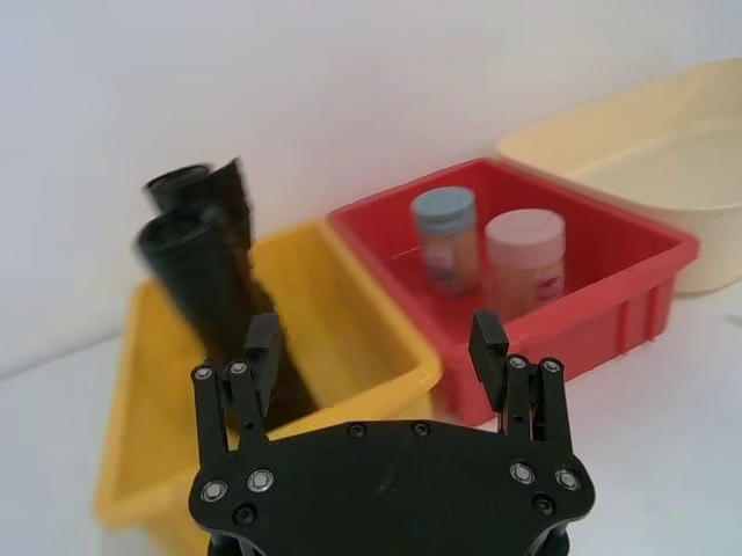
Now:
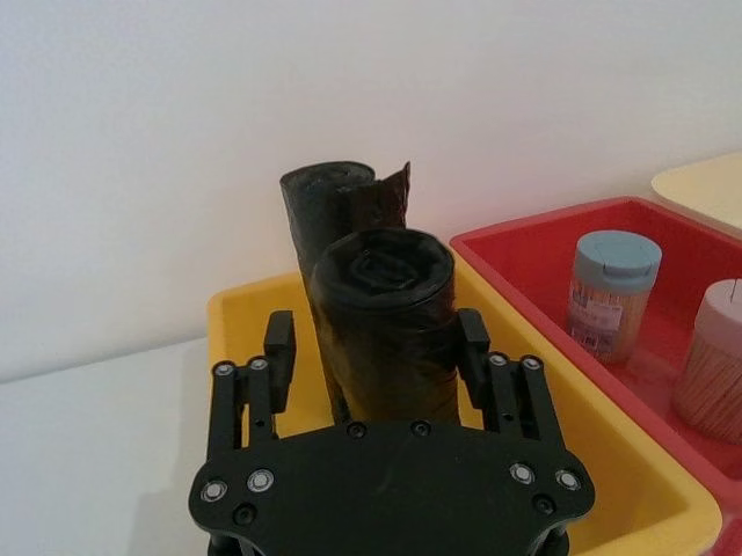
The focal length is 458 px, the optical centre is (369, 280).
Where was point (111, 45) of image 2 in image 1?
out of view
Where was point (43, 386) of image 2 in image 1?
out of view
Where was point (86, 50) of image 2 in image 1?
out of view
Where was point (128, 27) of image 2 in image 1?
out of view
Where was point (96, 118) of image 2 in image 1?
out of view
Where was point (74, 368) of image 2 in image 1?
out of view
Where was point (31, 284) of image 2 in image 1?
out of view
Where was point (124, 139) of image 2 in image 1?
out of view
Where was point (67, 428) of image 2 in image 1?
out of view
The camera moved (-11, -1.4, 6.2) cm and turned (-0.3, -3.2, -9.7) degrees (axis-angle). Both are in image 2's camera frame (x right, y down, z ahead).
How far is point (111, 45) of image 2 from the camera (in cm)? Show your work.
Same point in image 1: out of view, so can't triangulate
Estimated depth ≈ 30.9 cm
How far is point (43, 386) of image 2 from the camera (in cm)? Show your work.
Same point in image 1: out of view, so can't triangulate
Estimated depth ≈ 39.4 cm
